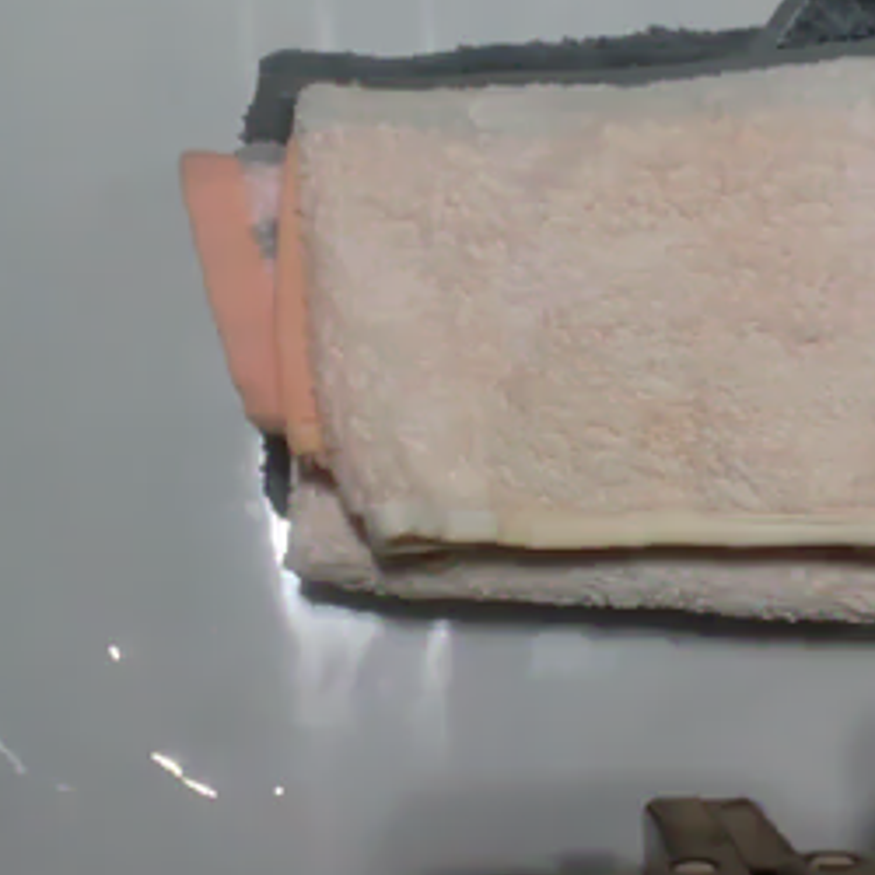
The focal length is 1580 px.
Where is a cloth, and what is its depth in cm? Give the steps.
Location: (698, 295)
Edges: (689, 78), (689, 544)
Size in the image = 544 - 78 = 466 px
Actual size ≈ 9.7 cm
Distance = focal length × actual size / size in the image = 1580 × 9.7 / 466 = 32.9 cm
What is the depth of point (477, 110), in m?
0.331
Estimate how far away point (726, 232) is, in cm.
31.8
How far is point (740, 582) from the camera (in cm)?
33.3
